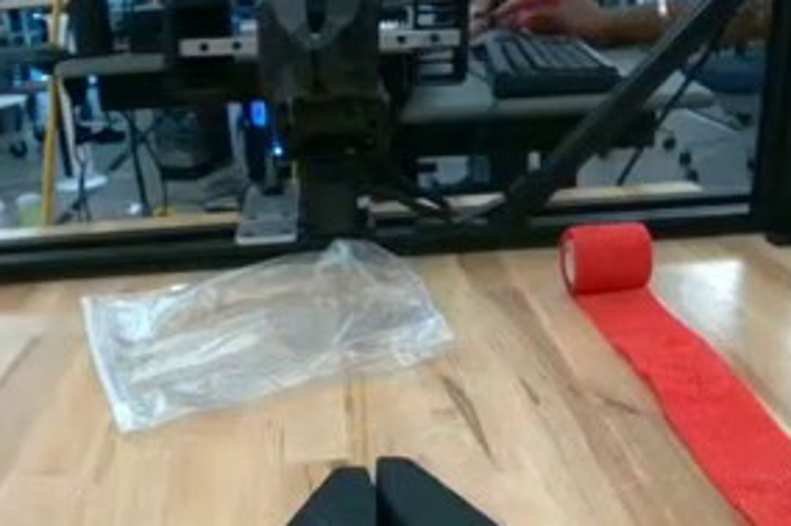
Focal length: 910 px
If an object at the centre and the small roll located at (605,249) were listed from right to left, would the small roll located at (605,249) be listed after or before the centre object?
Answer: before
Suppose a fan blew on the small roll located at (605,249) from the side that faces away from the centre of the picture. Which way would it get pushed, left or right?
Answer: left
